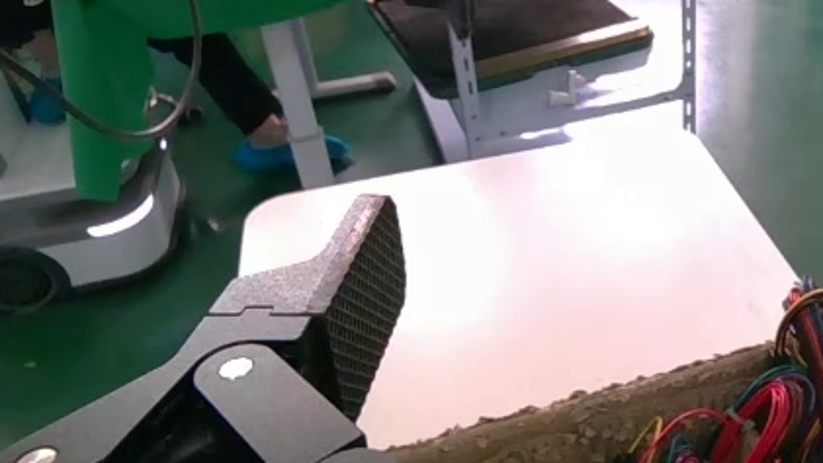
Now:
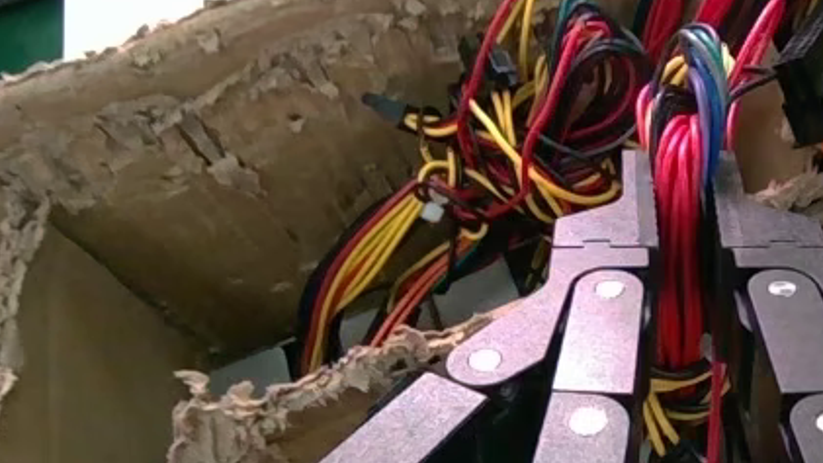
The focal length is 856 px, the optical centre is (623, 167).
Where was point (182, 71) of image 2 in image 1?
[463, 455]
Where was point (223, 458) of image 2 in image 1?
out of view
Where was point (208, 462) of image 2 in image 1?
out of view
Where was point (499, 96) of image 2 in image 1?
out of view
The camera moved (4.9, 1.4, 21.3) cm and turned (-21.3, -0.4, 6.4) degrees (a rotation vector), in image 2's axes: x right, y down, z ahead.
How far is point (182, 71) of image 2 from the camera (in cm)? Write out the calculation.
Same point in image 1: (463, 455)
Lens distortion: small
With the camera's turn undone = (463, 455) rotated by (21.3, 0.4, -6.4) degrees = (492, 142)
Shift in x = 492 - 182 = 310 px
Pixels from centre = 492 - 623 = -131 px
Depth = (focal length * move right - pixels from centre * move ahead) / shift = (856 * 4.9 - (-131) * 21.3) / 310 = (4194.4 - (-2790.3)) / 310 = 6984.7 / 310 = 22.5 cm
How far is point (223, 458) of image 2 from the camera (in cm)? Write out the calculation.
Same point in image 1: out of view, so can't triangulate
Estimated depth ≈ 18.2 cm
